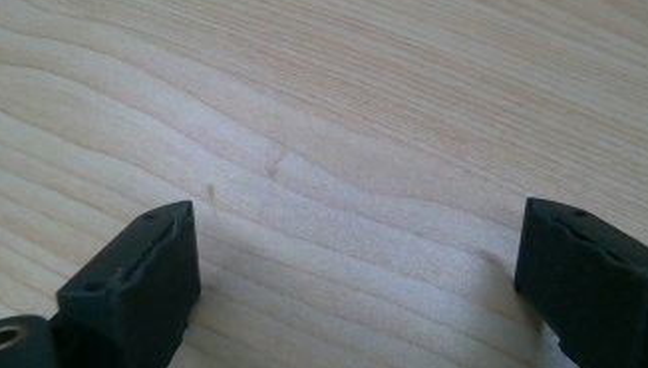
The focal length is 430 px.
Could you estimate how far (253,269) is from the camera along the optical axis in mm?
105

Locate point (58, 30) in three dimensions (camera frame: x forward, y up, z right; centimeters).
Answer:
(14.7, 5.3, -9.1)

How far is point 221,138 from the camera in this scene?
12.5 cm

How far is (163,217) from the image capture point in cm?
8.2

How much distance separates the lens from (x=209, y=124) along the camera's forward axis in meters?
0.127

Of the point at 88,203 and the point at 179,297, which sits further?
the point at 88,203

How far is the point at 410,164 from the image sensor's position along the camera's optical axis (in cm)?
12.1

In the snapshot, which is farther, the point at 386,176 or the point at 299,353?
the point at 386,176

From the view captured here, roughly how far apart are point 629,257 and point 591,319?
1.2cm

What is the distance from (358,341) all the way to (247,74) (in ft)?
0.286

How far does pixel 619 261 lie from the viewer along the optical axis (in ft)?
0.218

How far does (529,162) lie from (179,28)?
0.393 feet

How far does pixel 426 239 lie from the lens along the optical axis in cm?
11.0

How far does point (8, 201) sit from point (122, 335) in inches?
3.10

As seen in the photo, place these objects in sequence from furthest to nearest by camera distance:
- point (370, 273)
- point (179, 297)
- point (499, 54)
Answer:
1. point (499, 54)
2. point (370, 273)
3. point (179, 297)

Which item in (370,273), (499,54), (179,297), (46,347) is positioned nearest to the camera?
(46,347)

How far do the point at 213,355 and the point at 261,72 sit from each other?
0.085m

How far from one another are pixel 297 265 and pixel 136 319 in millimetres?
47

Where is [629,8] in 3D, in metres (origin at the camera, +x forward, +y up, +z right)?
(0.155, 0.062, 0.108)

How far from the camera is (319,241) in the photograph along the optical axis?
10.9 cm

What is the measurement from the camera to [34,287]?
102 mm

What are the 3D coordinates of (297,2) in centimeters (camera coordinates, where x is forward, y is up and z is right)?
(15.5, 6.5, -1.0)

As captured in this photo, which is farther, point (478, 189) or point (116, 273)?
point (478, 189)
